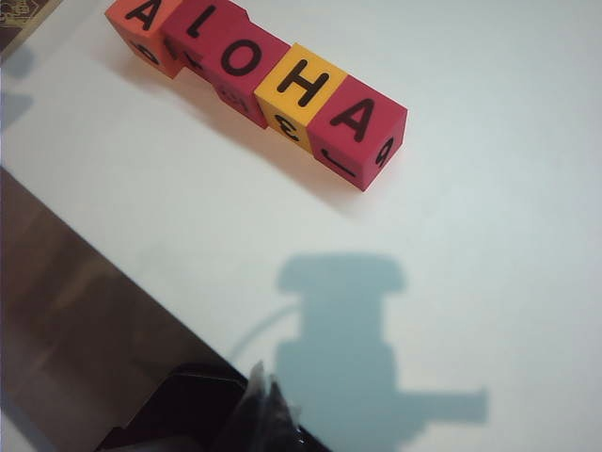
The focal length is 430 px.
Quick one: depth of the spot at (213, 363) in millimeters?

1027

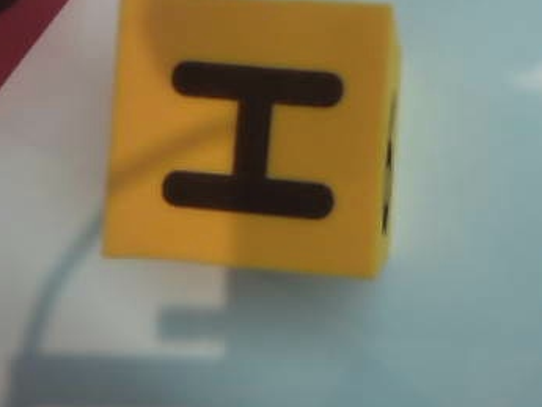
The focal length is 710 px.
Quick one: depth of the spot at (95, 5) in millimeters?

191

